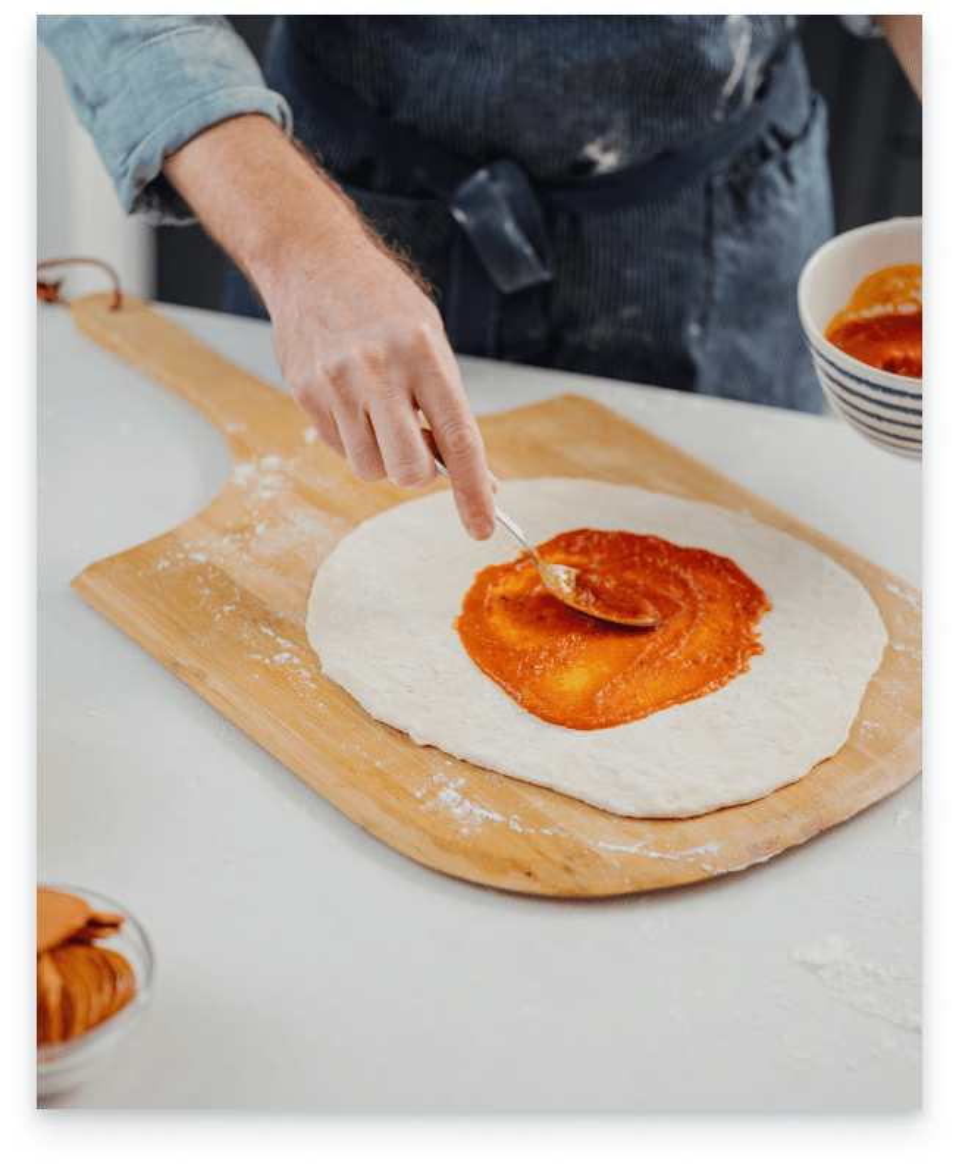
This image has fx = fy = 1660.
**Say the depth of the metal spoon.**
80.4 centimeters.

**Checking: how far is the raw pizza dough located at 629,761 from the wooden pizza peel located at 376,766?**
10.8 centimeters.

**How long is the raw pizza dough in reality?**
25.6 centimeters.

